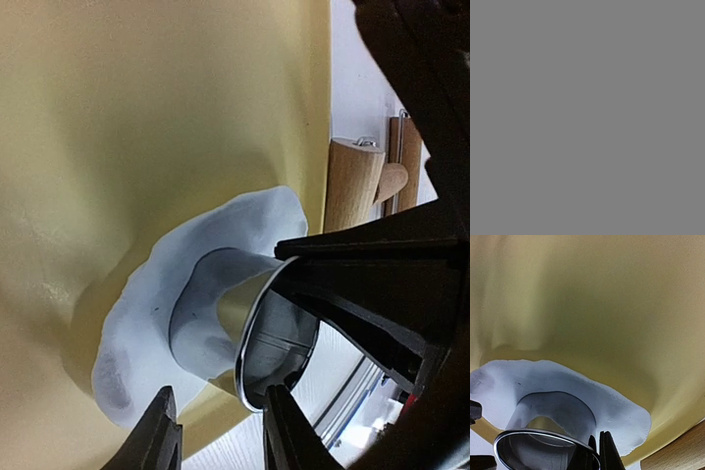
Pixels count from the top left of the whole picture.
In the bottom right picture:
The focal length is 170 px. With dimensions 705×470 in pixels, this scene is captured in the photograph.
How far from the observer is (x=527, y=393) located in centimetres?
9.6

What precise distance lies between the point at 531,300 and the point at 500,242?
0.132 ft

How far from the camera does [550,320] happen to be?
8.6cm

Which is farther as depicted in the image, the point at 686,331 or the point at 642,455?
the point at 642,455

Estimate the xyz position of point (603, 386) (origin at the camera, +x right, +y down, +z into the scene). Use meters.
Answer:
(0.009, 0.019, 0.093)

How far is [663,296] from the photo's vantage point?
74 millimetres

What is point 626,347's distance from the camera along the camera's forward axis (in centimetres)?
8.6

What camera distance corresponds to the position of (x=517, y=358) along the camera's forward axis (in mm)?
97

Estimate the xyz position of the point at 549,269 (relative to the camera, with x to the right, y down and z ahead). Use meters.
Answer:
(-0.019, -0.041, 0.076)

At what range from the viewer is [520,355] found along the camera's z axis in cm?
9.6

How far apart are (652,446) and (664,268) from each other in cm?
11.4

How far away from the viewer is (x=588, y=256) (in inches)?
2.81

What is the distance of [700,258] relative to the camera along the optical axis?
0.063 m

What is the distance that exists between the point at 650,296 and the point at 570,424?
7.5cm

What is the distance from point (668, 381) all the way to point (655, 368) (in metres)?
0.013

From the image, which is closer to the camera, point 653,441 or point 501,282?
point 501,282

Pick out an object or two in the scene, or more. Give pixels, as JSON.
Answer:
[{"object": "shiny round metal ring cutter", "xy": [543, 452]}]
